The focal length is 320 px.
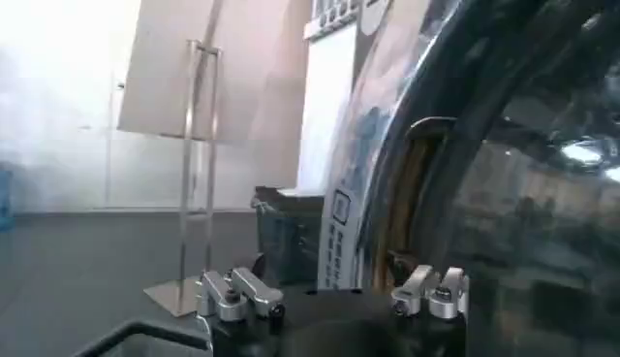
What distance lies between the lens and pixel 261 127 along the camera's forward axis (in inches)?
126.30

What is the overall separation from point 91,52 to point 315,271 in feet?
8.090

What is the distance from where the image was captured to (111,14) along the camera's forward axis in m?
2.543

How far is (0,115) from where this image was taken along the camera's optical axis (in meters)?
2.284

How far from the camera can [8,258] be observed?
5.135 feet

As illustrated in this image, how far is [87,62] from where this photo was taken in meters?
2.513

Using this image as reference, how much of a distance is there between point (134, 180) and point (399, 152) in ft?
9.952

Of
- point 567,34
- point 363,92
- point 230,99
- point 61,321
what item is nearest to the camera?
point 567,34

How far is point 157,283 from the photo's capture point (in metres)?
1.446

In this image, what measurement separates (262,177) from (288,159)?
0.331m

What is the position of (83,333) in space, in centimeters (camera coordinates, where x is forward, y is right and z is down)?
(101.0, -73.3, 47.1)

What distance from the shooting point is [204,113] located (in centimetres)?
134.5

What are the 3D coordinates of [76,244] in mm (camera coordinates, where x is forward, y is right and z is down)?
(1868, -1401, 353)

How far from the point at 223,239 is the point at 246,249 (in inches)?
12.54

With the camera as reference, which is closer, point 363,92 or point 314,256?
point 363,92

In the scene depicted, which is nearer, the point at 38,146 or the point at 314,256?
the point at 314,256

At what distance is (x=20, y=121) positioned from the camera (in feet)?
7.699

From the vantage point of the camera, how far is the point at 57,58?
2.411 m

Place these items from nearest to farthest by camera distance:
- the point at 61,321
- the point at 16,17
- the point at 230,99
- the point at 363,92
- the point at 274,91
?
the point at 363,92, the point at 61,321, the point at 230,99, the point at 16,17, the point at 274,91

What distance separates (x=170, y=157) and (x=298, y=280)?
188.1 centimetres

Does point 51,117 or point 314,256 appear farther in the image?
point 51,117

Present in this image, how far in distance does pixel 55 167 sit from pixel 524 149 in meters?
3.168

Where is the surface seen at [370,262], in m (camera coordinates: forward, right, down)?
(0.223, 0.039, 0.054)
